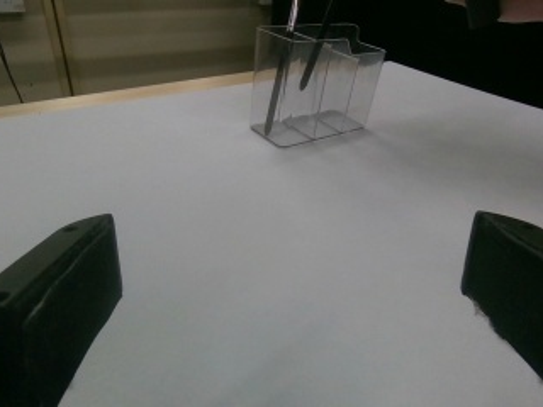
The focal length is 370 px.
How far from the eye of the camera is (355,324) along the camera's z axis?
202 millimetres

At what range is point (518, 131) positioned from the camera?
46.9 cm

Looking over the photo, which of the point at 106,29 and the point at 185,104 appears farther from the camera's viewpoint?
the point at 106,29

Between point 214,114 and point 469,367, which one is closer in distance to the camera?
point 469,367

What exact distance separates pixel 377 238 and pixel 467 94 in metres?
0.431

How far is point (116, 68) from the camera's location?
4.765ft

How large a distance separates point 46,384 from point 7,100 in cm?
151.9

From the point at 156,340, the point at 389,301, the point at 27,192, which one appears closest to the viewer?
the point at 156,340

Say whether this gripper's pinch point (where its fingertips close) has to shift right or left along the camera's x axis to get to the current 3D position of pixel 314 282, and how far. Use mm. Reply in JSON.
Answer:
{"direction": "right", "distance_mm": 21}

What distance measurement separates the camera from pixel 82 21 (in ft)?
4.230

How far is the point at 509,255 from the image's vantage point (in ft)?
0.257

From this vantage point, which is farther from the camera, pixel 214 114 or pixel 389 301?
pixel 214 114

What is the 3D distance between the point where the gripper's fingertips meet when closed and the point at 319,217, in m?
0.168

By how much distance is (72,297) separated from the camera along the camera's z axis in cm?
6.8

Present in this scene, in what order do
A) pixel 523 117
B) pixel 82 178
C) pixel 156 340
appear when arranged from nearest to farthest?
1. pixel 156 340
2. pixel 82 178
3. pixel 523 117

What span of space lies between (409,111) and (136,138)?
1.140 feet

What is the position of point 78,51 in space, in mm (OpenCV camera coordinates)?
(-718, -565, 1331)

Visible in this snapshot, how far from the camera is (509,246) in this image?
0.078m

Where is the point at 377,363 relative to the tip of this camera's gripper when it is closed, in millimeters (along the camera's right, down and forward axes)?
(48, 72, 70)

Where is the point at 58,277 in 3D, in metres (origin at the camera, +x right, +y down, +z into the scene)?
(-0.038, 0.013, 0.064)

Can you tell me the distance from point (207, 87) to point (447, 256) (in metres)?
0.419

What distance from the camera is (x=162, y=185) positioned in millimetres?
291

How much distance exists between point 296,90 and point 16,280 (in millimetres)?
302

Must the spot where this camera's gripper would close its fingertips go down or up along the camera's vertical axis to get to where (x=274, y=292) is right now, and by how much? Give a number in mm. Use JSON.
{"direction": "down", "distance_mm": 44}

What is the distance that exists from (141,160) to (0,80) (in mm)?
1245

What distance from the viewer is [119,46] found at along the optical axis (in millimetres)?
1422

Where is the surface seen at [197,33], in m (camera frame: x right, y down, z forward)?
(-0.330, -0.759, 1.620)
